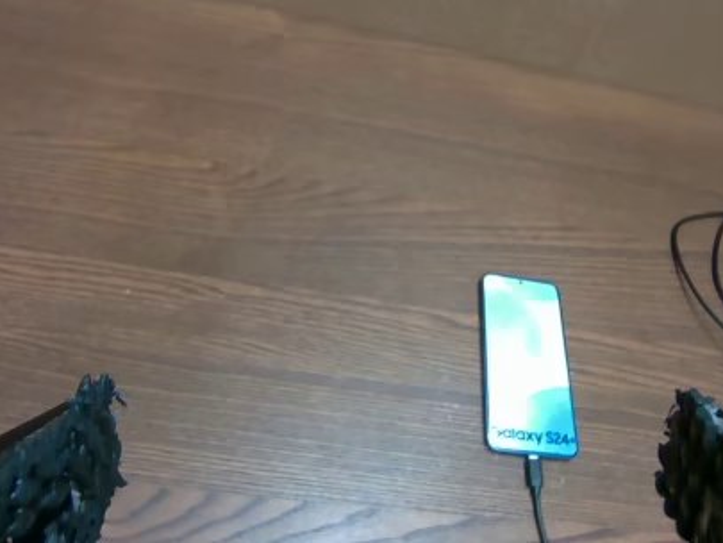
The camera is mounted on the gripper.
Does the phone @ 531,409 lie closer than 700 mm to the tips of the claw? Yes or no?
yes

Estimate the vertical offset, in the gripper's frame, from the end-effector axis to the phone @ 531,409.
down: 269 mm

